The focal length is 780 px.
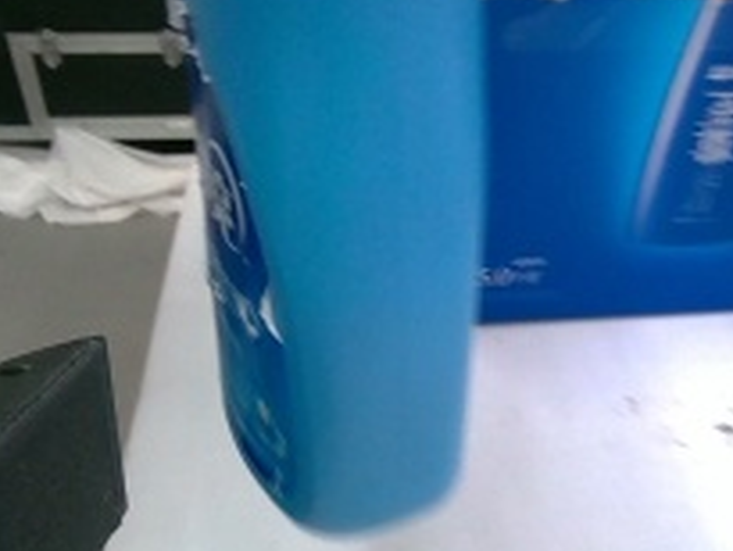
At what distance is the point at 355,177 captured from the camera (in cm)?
10.9

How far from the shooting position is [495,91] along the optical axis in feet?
1.067

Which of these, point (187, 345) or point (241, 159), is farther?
point (187, 345)

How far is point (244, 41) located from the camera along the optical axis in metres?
0.105

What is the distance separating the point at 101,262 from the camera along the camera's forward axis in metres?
1.707

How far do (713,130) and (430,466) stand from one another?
270 millimetres

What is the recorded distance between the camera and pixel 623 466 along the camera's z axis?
1.020ft

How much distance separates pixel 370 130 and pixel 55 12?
192.4 centimetres

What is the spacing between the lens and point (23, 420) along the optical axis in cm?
7.4

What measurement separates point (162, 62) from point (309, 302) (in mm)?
1891

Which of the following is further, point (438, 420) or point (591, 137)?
point (591, 137)

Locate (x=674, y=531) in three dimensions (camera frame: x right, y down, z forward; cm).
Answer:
(11.7, 9.7, 28.3)

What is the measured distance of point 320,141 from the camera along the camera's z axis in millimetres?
107

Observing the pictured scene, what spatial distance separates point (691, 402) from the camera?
341 millimetres

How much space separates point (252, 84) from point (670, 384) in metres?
0.302

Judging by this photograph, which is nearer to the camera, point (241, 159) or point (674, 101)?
point (241, 159)

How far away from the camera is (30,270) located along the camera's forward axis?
1.686m

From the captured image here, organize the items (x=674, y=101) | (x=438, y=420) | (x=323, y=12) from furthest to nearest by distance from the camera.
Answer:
(x=674, y=101) > (x=438, y=420) > (x=323, y=12)

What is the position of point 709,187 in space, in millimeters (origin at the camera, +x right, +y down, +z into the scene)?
(161, -41, 354)

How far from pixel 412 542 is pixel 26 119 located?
75.51 inches

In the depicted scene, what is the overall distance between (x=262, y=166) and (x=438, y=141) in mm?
25

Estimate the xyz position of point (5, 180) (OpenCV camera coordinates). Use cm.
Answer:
(-84.9, -22.1, 191.6)

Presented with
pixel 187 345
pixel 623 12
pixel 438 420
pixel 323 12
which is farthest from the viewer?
pixel 187 345
